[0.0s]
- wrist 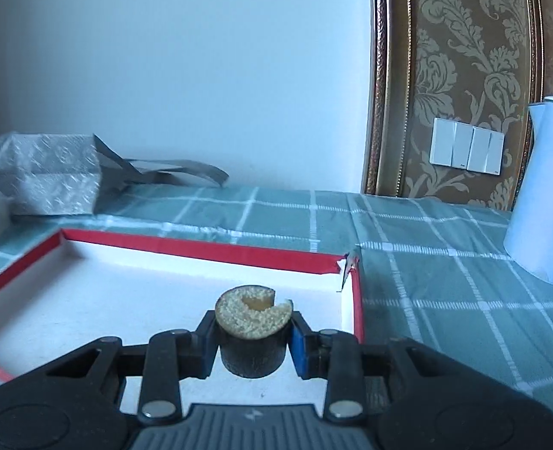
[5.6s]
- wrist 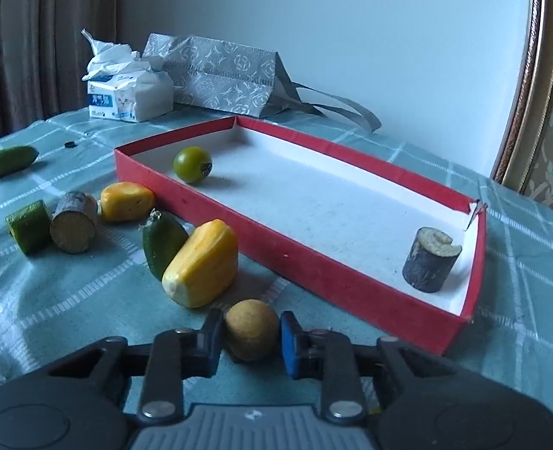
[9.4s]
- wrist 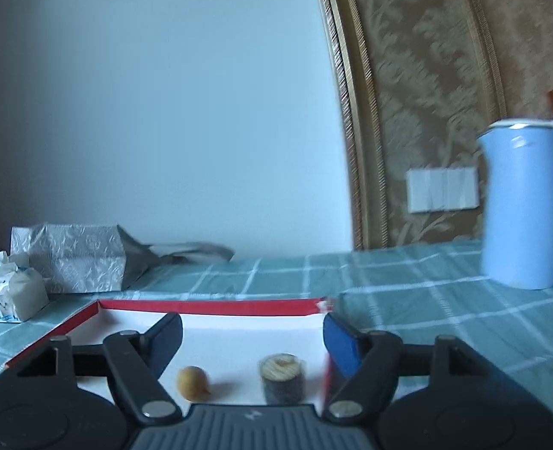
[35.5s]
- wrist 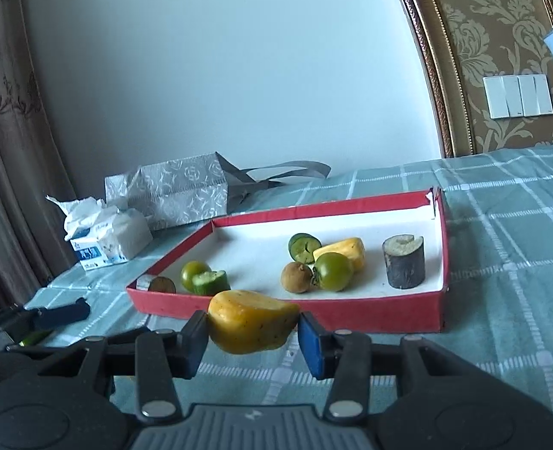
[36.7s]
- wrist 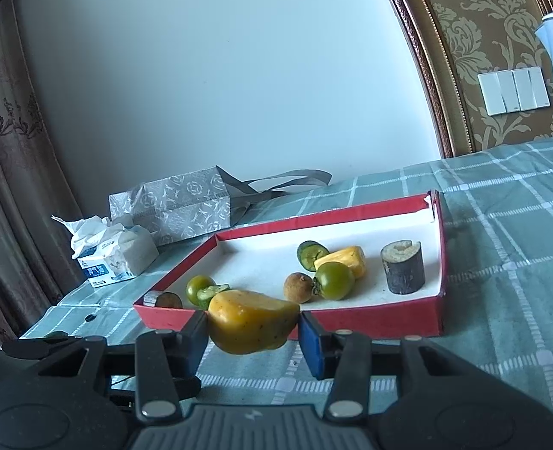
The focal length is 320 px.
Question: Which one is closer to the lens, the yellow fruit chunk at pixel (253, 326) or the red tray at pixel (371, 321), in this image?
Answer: yellow fruit chunk

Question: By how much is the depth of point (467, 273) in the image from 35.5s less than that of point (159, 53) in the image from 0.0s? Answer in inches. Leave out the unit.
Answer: 13.9

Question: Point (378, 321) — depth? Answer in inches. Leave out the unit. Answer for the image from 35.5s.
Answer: 7.9

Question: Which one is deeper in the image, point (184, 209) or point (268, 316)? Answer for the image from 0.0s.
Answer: point (184, 209)

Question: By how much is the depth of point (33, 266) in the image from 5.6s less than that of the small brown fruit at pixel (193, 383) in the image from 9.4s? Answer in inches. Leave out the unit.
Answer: 1.7

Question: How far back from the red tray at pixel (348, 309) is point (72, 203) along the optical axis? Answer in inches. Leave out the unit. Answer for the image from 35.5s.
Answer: 11.5

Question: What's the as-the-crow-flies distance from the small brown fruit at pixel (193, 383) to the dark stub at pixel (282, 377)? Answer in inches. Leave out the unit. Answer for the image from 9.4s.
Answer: 2.7

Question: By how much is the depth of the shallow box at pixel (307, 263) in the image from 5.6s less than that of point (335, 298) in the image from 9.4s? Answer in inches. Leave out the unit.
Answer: 9.0

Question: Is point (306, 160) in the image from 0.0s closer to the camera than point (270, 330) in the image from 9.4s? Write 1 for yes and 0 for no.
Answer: 0

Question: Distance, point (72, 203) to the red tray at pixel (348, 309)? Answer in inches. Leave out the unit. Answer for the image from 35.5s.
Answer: 20.5

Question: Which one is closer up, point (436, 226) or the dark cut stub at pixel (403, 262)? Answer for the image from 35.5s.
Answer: dark cut stub at pixel (403, 262)

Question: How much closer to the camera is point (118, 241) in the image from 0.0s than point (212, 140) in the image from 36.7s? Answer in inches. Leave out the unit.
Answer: 21.7

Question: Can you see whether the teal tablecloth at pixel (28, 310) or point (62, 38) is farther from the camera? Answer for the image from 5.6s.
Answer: point (62, 38)

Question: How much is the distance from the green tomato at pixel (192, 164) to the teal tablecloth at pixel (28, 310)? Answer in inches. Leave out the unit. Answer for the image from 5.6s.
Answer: 7.1

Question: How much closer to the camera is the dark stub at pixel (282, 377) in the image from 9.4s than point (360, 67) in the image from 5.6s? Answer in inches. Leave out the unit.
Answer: 17.4

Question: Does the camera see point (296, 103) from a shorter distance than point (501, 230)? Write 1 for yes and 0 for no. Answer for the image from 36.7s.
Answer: 0

